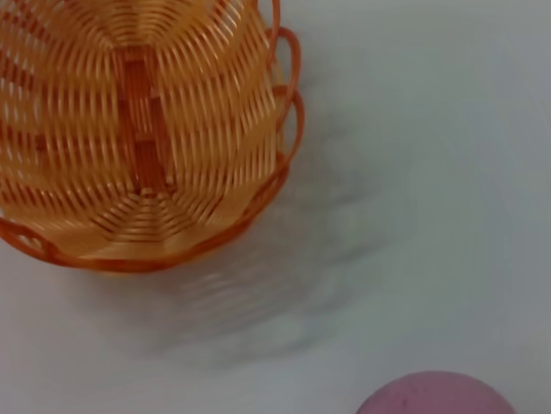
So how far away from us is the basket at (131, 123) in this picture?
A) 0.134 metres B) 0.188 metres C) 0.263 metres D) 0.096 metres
C)
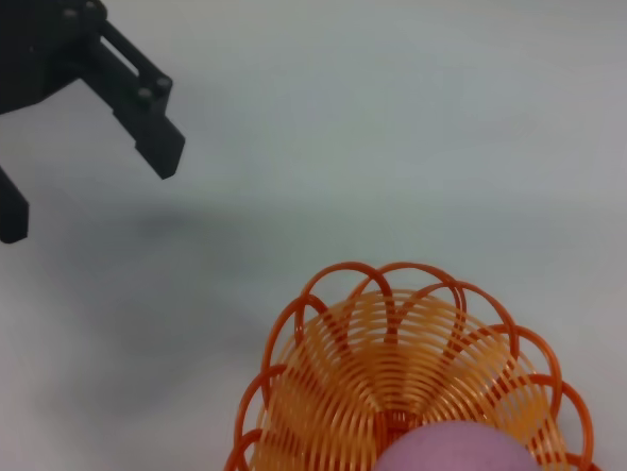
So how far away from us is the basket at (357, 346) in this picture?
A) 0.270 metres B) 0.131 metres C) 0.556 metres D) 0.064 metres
A)
